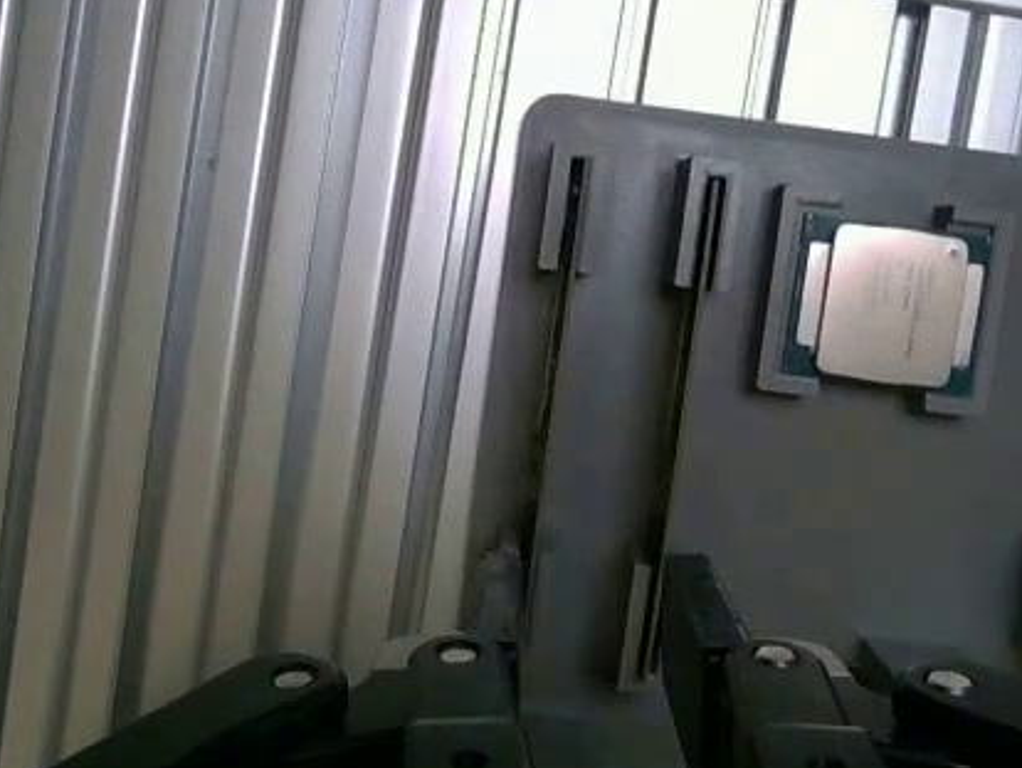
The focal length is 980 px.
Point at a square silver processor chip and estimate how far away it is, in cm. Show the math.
Pixel: (897, 280)
Edges: (881, 380), (905, 231)
Span in the image = √((905 - 881)² + (380 - 231)²) = 151 px
Actual span ≈ 4.1 cm
Distance = focal length × actual span / span in the image = 980 × 4.1 / 151 = 26.6 cm
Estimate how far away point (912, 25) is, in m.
0.285
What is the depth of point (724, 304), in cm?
27.6
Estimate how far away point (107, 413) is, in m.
0.285
